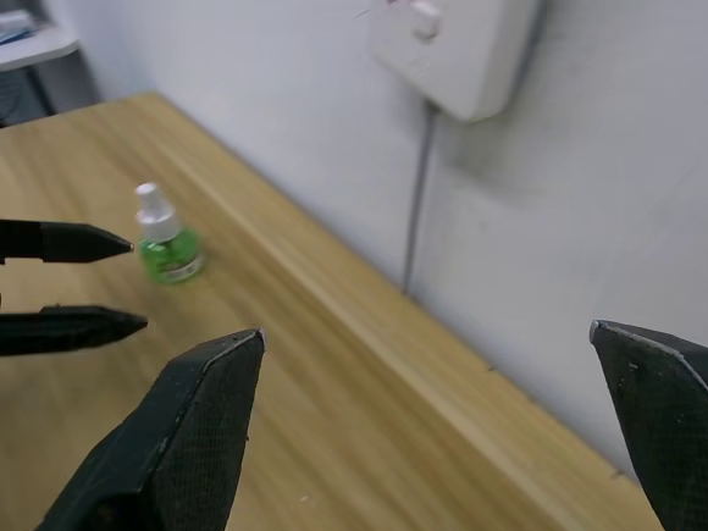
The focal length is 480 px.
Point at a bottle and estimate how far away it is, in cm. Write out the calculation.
Location: (169, 249)
Edges: (148, 184), (181, 281)
Span in the image = √((181 − 148)² + (281 − 184)²) = 102 px
Physical span ≈ 7.5 cm
Distance from the camera = focal length × physical span / span in the image = 480 × 7.5 / 102 = 35.3 cm
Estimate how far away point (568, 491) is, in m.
0.27
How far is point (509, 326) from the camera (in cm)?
33.9
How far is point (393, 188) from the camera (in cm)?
36.4
